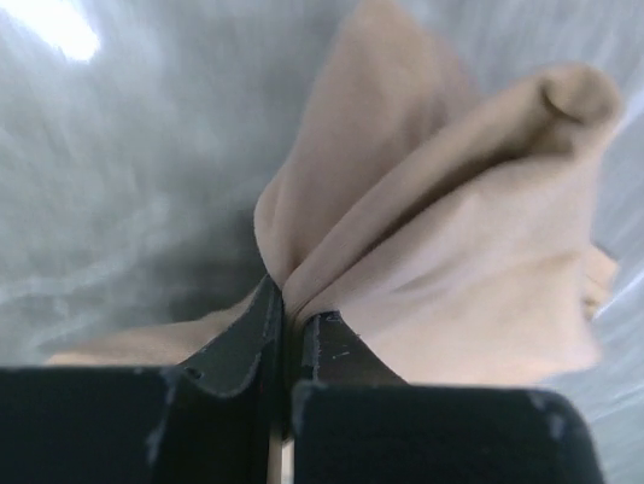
Estimate the real-world distance between the spot at (501,366) and the spot at (592,174). [centimeters] Number only.
12.8
Of the spot at (604,321) and the spot at (606,226), which sits deeper in the scene?
spot at (604,321)
Depth check: which is nearer the camera, the spot at (592,174) or the spot at (456,165)?
spot at (456,165)
Say the depth of the spot at (10,409). [centimeters] Number only.
3.2
